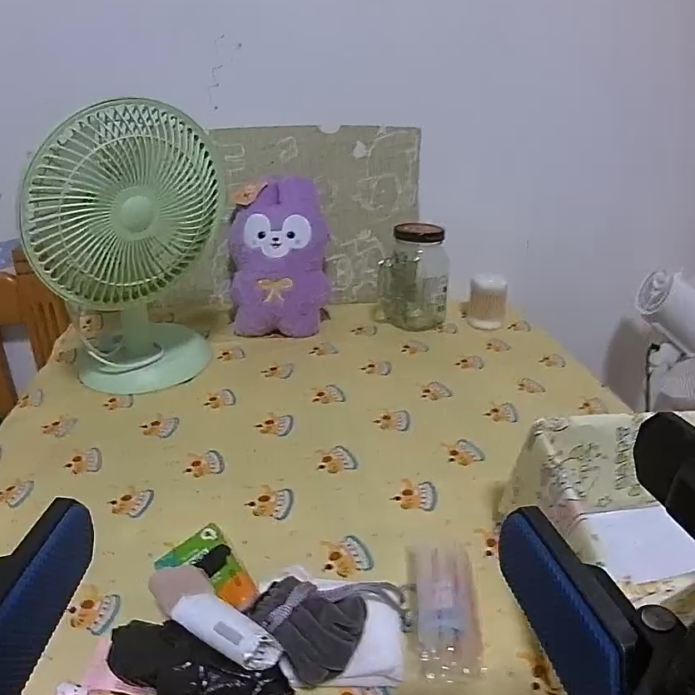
Which of the purple plush rabbit @ (280, 260) or the pale green desk fan @ (121, 231) could a straight wire from the camera reach only using the longer length?
1) the purple plush rabbit
2) the pale green desk fan
1
Would `dist(the pale green desk fan @ (121, 231)) < dist(the rolled beige-and-white sock @ (217, 623))` evaluate to true, with dist measured from the camera?
1) yes
2) no
2
If I pad the canvas so the pale green desk fan @ (121, 231) ends up centred, which side needs the extra padding, left or right?
1) right
2) left
2
If the camera had to dodge the pale green desk fan @ (121, 231), which way should it dodge, left or right?
1) right
2) left
1
A puck slides from the small green-and-orange carton @ (205, 560) horizontally toward the right border of the image. Will it go over the image's central vertical line?
1) yes
2) no
1
